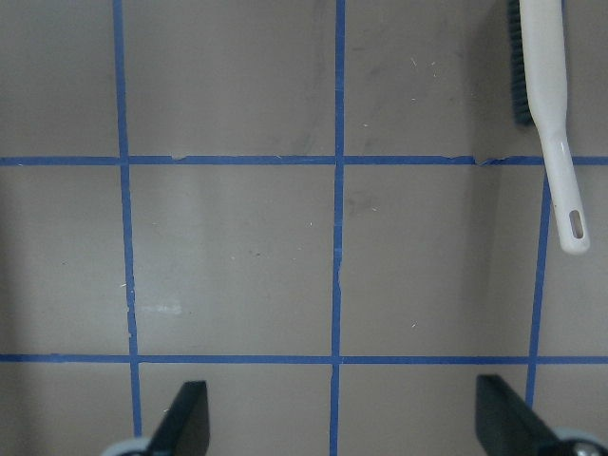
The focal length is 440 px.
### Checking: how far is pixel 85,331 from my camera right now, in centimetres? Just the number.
53.0

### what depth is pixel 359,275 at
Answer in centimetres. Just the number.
51.7

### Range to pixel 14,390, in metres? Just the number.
0.542

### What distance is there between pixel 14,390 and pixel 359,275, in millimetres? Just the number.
448

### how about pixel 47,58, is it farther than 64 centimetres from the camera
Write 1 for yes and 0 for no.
0

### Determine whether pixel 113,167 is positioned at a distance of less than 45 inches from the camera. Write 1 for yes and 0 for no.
1

